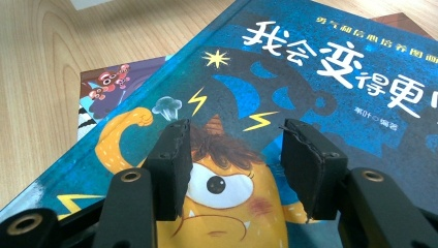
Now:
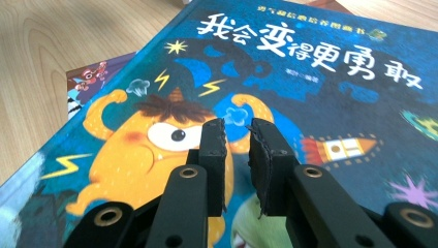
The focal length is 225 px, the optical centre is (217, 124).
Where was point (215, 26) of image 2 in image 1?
[264, 36]
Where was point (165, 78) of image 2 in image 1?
[202, 99]
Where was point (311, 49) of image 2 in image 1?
[386, 82]
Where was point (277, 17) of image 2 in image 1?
[341, 33]
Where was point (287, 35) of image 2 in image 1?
[355, 60]
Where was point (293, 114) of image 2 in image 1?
hidden
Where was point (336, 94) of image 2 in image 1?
[423, 152]
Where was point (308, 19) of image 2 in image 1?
[380, 40]
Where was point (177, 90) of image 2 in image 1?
[216, 118]
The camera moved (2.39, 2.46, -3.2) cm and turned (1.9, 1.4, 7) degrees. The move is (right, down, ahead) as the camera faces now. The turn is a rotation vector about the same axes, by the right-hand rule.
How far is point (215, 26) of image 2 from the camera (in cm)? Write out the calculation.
Match in image 1: (264, 36)
Lens distortion: small
With the camera's turn undone = (264, 36) rotated by (-1.9, -1.4, -7) degrees = (247, 40)
Shift in x = 247 − 215 = 32 px
Pixels from centre = 247 − 217 = 30 px
Depth = (focal length × move right − pixels from centre × move ahead) / shift = (225 × 2.39 − 30 × (-3.2)) / 32 = (537.75 − (-96)) / 32 = 633.75 / 32 = 19.8 cm
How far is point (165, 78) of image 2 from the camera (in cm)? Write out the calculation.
Match in image 1: (202, 99)
Lens distortion: small
With the camera's turn undone = (202, 99) rotated by (-1.9, -1.4, -7) degrees = (194, 109)
Shift in y = 109 − 78 = 31 px
Pixels from centre = 109 − 124 = -15 px
Depth = (focal length × move down − pixels from centre × move ahead) / shift = (225 × 2.46 − (-15) × (-3.2)) / 31 = (553.5 − 48) / 31 = 505.5 / 31 = 16.3 cm
